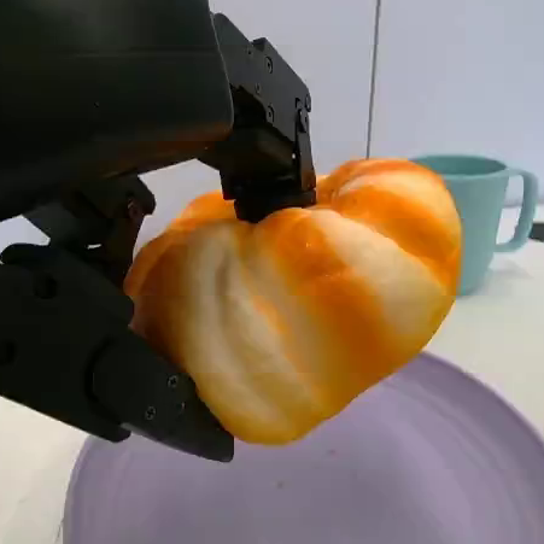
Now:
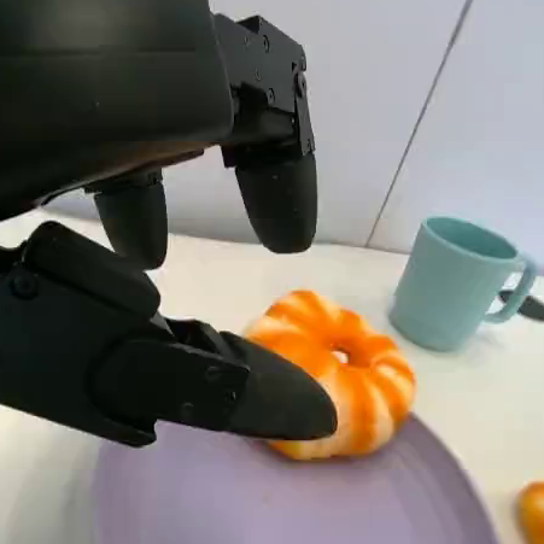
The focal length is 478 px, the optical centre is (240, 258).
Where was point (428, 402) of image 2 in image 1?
[453, 345]
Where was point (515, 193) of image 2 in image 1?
[498, 121]
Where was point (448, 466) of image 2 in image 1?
[480, 397]
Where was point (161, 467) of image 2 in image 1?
[151, 469]
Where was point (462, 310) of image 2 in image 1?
[465, 241]
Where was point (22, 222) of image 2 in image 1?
hidden
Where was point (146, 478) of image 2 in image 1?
[135, 483]
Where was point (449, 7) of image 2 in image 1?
out of view
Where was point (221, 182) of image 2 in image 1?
[191, 187]
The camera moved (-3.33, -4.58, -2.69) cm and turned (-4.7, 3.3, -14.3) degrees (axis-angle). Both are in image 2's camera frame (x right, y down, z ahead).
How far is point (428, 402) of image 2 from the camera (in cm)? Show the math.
In image 1: (453, 345)
Lens distortion: small
Corrected for the turn = (453, 345) rotated by (4.7, -3.3, 14.3) degrees = (396, 348)
Parallax in y = 348 - 402 = -54 px
Pixels from centre = 348 - 258 = 90 px
Depth = (focal length * move down - pixels from centre * move ahead) / parallax = (478 * (-4.58) - 90 * (-2.69)) / (-54) = (-2189.24 - (-242.1)) / (-54) = -1947.14 / (-54) = 36.1 cm
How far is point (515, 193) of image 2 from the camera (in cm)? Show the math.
In image 1: (498, 121)
Lens distortion: small
Corrected for the turn = (498, 121) rotated by (4.7, -3.3, 14.3) degrees = (499, 148)
Parallax in y = 148 - 193 = -45 px
Pixels from centre = 148 - 258 = -110 px
Depth = (focal length * move down - pixels from centre * move ahead) / parallax = (478 * (-4.58) - (-110) * (-2.69)) / (-45) = (-2189.24 - 295.9) / (-45) = -2485.14 / (-45) = 55.2 cm
